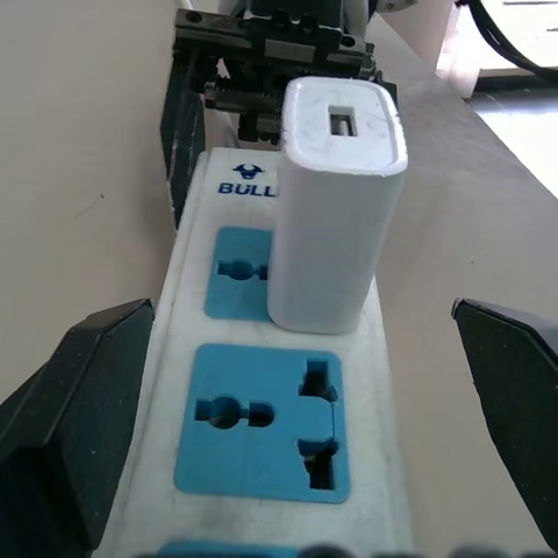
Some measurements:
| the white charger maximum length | 64 millimetres |
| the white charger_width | 24 millimetres |
